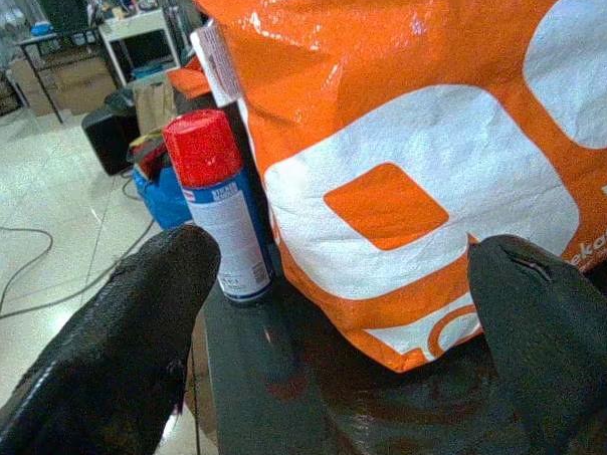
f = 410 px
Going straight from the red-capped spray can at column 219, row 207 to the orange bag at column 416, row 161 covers 19.6 cm.
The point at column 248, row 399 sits 35.4 cm from the camera.
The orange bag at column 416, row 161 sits 24.1 cm from the camera.
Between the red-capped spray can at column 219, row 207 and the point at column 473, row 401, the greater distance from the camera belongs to the red-capped spray can at column 219, row 207.
